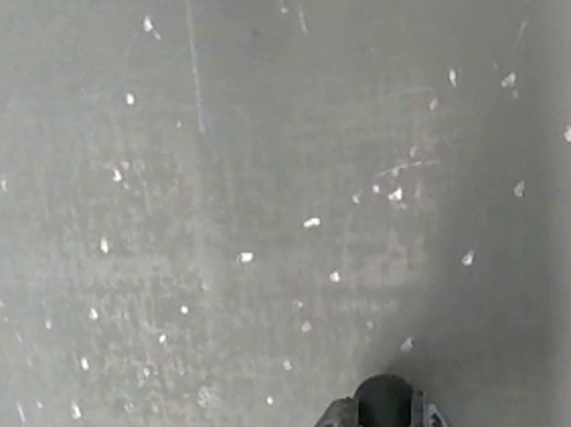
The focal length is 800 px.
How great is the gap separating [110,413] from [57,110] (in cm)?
6.5

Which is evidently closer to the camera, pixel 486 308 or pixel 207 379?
pixel 486 308

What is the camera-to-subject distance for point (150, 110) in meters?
0.162

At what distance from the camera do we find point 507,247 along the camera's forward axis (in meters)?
0.142

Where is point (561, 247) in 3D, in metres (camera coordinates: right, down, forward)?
(0.050, 0.006, 0.138)

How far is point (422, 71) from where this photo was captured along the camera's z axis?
0.469 feet

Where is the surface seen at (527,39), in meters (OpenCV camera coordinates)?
(0.042, -0.030, 0.136)

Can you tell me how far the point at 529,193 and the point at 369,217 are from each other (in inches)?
1.18

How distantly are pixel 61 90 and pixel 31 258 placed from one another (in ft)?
0.118

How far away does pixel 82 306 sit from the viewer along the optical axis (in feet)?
0.573

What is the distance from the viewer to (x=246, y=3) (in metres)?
0.153

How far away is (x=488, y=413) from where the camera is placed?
147mm

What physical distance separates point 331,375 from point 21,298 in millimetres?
70

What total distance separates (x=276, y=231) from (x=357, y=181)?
0.019 m

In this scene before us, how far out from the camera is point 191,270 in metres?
0.164

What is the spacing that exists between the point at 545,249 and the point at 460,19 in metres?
0.043

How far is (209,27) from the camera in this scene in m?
0.156

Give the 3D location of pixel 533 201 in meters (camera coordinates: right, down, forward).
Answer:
(0.044, -0.002, 0.139)

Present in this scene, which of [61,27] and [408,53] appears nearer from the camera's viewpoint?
[408,53]

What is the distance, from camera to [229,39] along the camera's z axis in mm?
155
